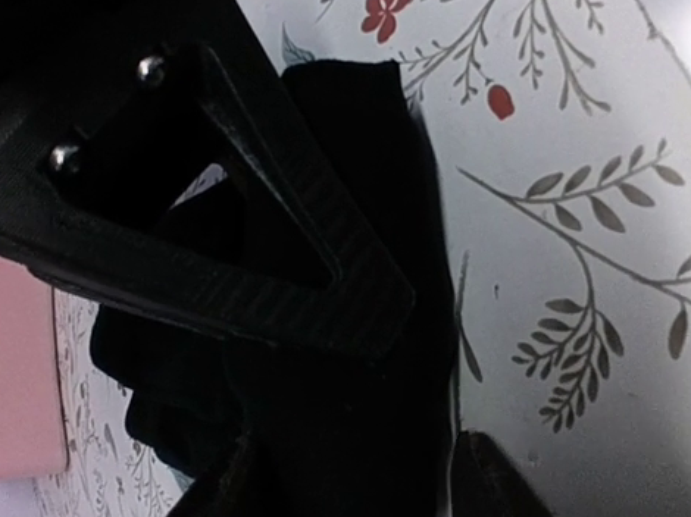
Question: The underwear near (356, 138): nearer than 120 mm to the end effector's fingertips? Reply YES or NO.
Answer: YES.

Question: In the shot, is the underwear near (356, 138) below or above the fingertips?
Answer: Above.

